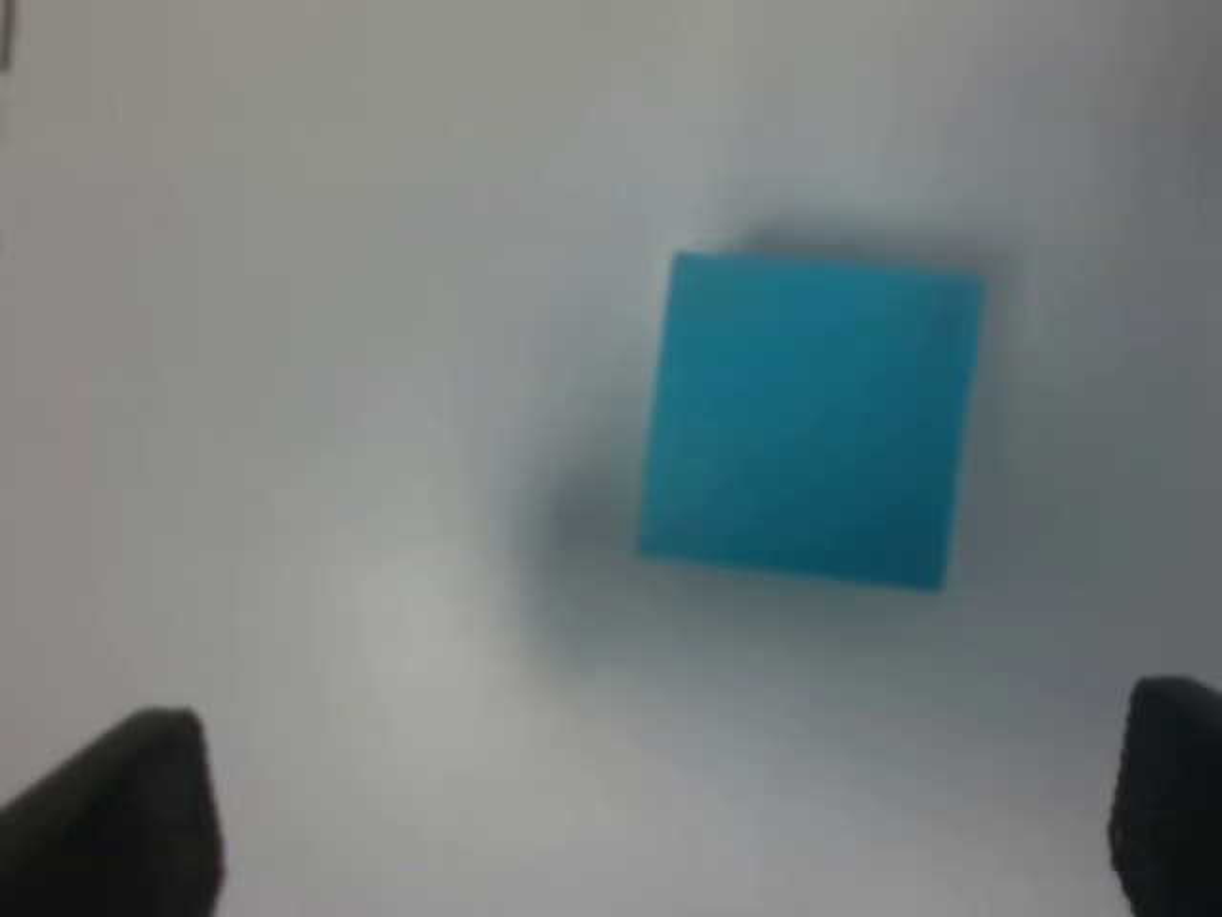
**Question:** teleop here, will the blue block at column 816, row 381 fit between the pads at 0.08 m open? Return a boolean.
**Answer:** True

